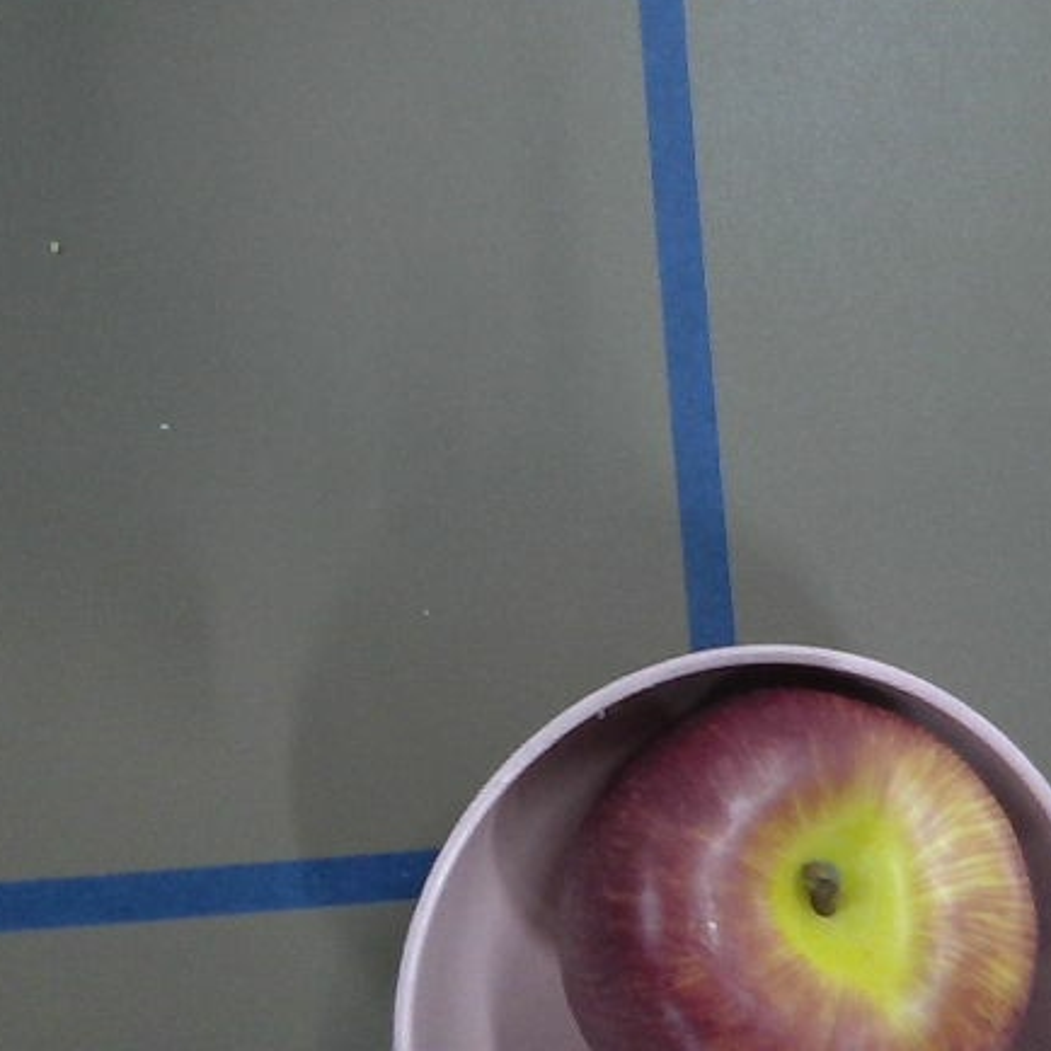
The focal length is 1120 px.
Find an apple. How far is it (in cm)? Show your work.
Pixel: (795, 875)
Endpoints: (560, 868), (1025, 868)
Apparent span = 1025 − 560 = 465 px
True span ≈ 8.4 cm
Distance from the camera = focal length × true span / apparent span = 1120 × 8.4 / 465 = 20.2 cm
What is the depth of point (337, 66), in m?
0.24
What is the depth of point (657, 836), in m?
0.19
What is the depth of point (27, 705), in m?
0.23
